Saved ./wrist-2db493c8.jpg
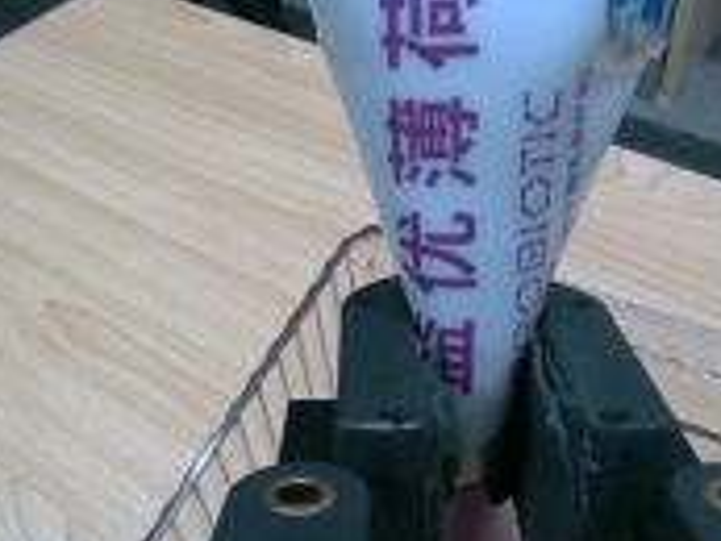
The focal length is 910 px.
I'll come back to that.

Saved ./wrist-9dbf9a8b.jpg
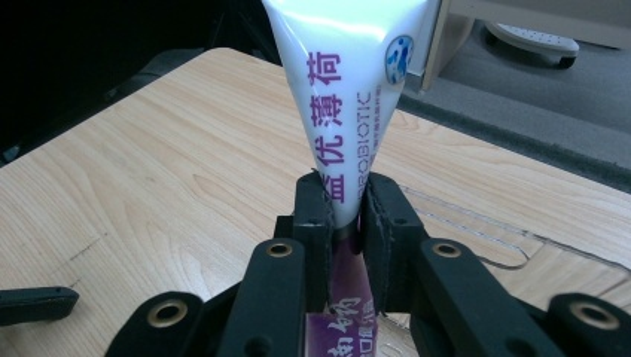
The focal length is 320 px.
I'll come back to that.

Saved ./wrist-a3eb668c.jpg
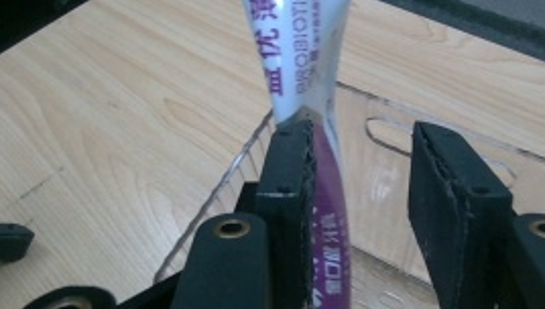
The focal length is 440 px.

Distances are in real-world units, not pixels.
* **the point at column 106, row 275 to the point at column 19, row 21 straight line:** 137.3 cm
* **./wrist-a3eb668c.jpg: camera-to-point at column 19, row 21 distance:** 137.2 cm
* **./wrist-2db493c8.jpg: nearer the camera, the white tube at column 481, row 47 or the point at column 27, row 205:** the white tube at column 481, row 47
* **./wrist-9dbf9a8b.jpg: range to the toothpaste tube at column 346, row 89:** 7.2 cm
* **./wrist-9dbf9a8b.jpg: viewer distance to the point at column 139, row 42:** 131.1 cm
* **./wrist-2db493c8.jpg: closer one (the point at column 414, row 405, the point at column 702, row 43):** the point at column 414, row 405
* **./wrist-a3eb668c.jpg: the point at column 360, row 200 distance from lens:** 20.0 cm
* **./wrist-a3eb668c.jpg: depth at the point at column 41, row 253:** 27.0 cm
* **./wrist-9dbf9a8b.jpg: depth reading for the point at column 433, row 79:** 138.3 cm
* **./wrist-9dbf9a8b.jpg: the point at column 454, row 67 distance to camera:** 145.6 cm
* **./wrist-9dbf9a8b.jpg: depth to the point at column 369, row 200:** 8.9 cm
